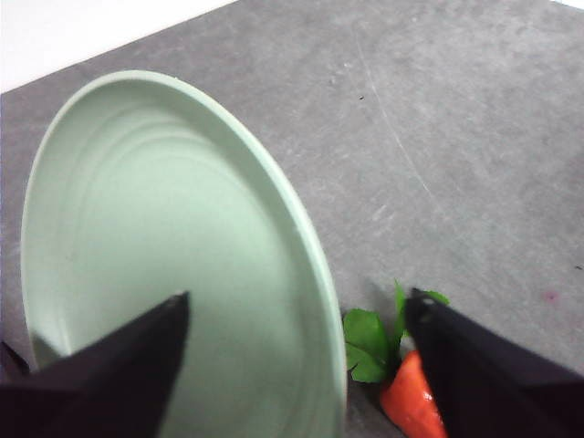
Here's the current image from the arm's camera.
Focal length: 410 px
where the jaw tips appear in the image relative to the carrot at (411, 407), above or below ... above
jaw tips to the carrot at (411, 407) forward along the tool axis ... 2.1 in
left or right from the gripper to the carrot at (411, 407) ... right
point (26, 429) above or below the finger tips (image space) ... below
